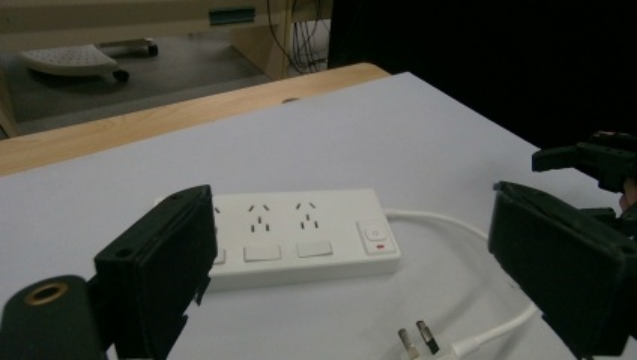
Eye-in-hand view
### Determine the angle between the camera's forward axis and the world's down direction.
~47°.

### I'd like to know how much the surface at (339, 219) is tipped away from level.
~1°.

